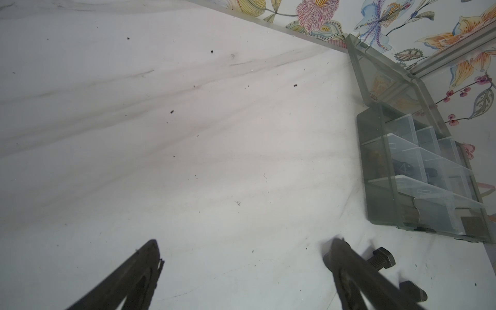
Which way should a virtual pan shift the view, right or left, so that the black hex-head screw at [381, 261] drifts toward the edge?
Left
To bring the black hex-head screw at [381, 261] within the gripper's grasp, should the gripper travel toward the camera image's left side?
No
